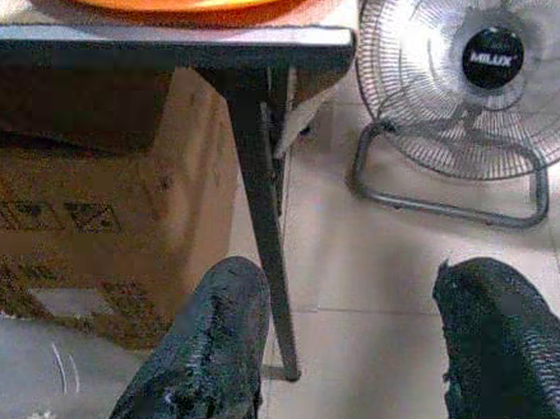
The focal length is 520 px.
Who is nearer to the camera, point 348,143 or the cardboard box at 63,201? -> the cardboard box at 63,201
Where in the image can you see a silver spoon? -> not found
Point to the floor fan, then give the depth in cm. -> 498,63, 75.0 cm
